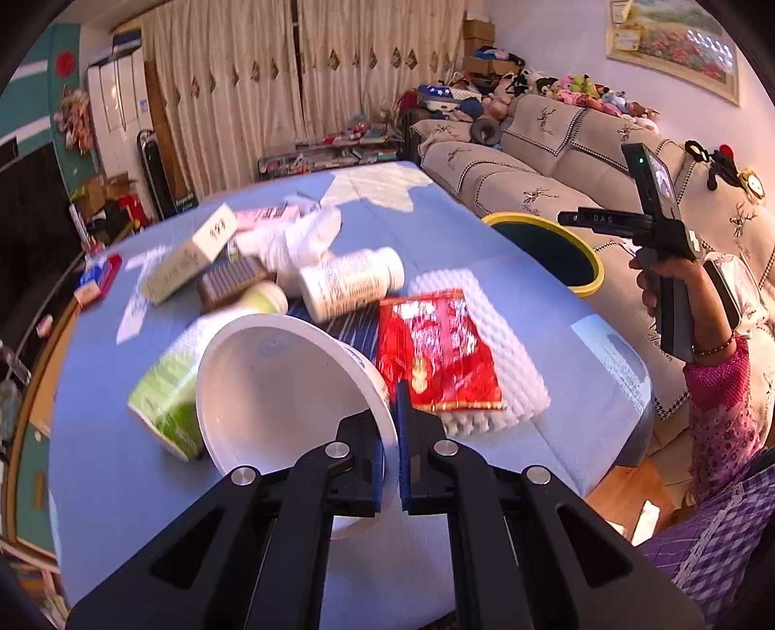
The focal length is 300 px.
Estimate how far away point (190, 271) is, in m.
0.247
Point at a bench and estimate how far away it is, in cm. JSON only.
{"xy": [557, 446], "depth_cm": 17.2}
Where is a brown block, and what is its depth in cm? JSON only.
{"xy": [233, 281], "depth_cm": 20.5}
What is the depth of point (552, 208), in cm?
104.9
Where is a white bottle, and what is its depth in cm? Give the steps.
Position in the image: (351, 284)
Edges: (303, 300), (401, 260)
Size in the image = sqrt((401 - 303)^2 + (300 - 260)^2) = 106 px
Actual size ≈ 9.1 cm
Depth = focal length * actual size / size in the image = 300 * 9.1 / 106 = 25.8 cm
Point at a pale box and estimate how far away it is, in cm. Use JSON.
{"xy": [194, 252], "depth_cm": 23.3}
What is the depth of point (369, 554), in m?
0.130
